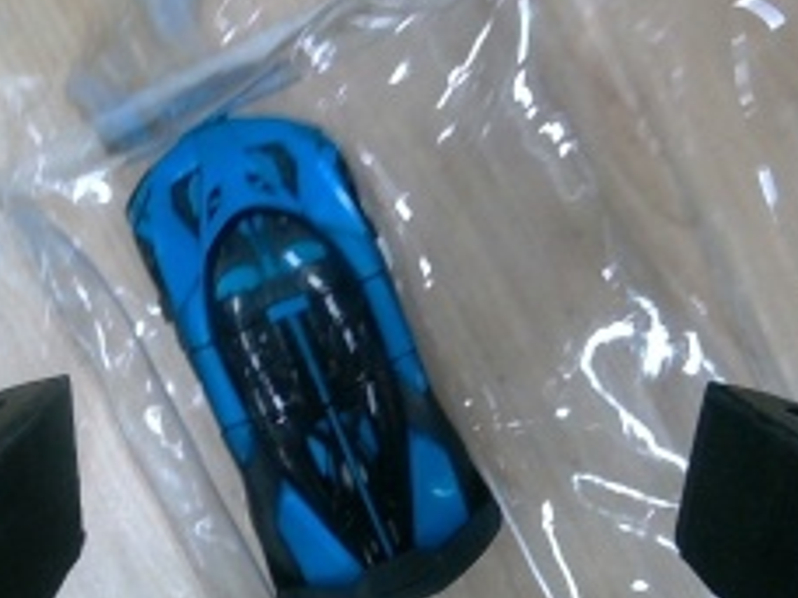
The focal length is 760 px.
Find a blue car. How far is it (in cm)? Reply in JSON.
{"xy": [372, 512], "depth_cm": 21.7}
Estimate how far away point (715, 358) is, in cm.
25.1
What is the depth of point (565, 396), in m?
0.249
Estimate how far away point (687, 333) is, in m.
0.250
